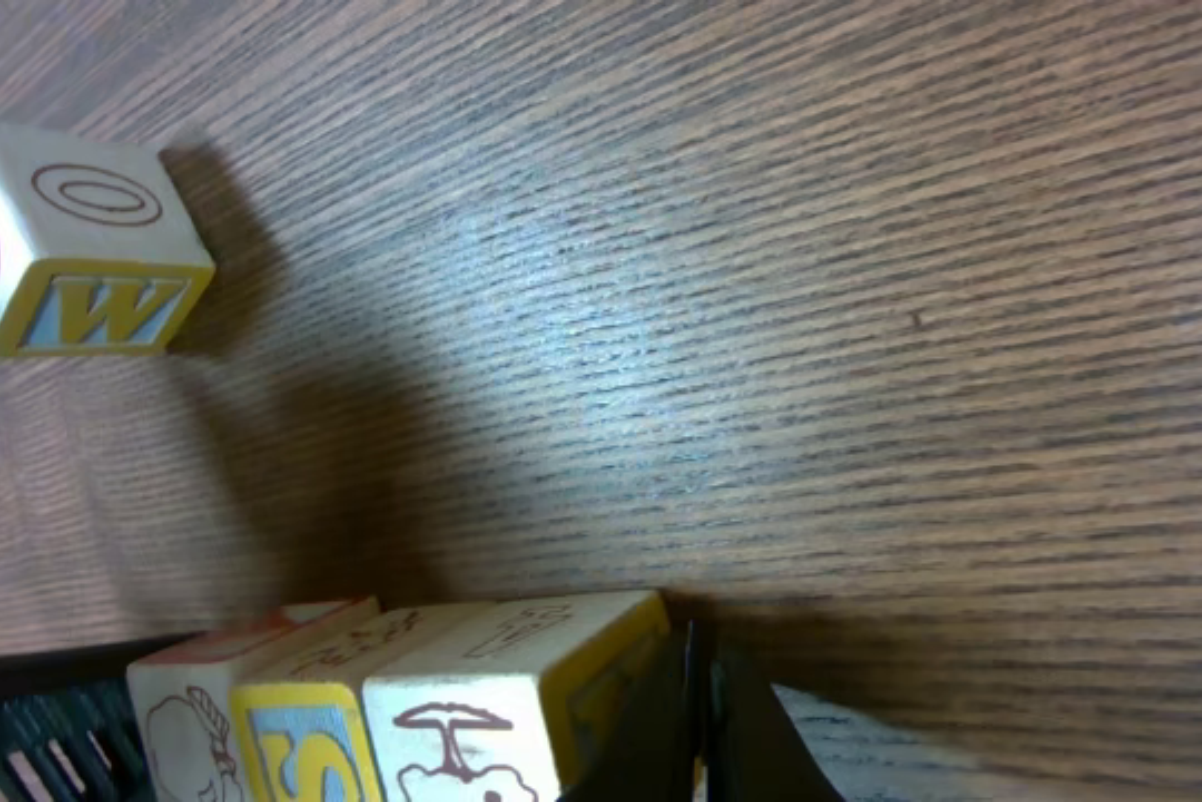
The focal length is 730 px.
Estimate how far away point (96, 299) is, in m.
0.131
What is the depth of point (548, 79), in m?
0.106
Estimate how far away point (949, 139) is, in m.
0.083
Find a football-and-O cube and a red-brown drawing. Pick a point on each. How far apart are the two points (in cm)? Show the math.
Football-and-O cube: at (101, 257), depth ≈ 12.5 cm
Red-brown drawing: at (92, 192), depth ≈ 13.0 cm
Offset in the image plane ≈ 1.4 cm
Depth offset = 13.0 − 12.5 = 0.5 cm
Distance = √(offset in the image plane² + depth offset²) = √(1.4² + 0.5²) = 1.5 cm
